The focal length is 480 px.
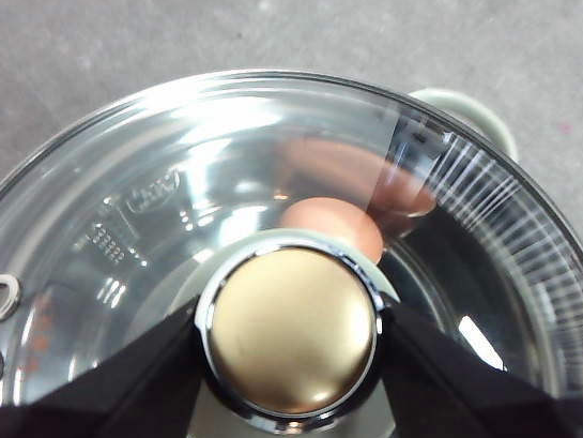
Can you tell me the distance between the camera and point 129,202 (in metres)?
0.213

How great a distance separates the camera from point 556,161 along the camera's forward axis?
0.386 metres

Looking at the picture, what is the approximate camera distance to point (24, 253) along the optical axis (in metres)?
0.188

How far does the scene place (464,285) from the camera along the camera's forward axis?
0.750ft

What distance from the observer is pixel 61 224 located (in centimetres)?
19.7

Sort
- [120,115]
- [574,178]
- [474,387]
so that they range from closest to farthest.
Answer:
[474,387] < [120,115] < [574,178]

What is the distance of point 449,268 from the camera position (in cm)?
23.3

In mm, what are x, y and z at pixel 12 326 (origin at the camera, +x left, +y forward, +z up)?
(104, 182, -40)

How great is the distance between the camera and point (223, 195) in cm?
23.0

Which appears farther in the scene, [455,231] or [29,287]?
[455,231]

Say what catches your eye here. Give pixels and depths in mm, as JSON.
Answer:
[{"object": "small brown egg", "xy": [338, 225], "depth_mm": 218}]

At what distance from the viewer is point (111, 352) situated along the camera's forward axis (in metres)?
0.215

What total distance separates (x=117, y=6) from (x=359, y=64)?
20.8 cm

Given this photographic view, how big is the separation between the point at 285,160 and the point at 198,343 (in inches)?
5.25

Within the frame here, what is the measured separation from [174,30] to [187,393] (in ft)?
1.152

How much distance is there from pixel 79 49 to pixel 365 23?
0.776ft

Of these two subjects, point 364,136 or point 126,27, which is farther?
point 126,27

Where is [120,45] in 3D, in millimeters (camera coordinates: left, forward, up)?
(137, 390, 139)
